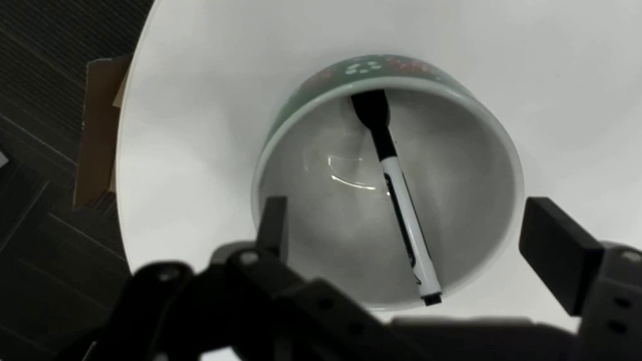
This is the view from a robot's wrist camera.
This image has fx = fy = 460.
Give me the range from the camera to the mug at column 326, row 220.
27.1 centimetres
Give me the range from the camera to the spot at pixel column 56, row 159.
109.5 centimetres
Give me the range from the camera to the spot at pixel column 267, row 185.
22.8 centimetres
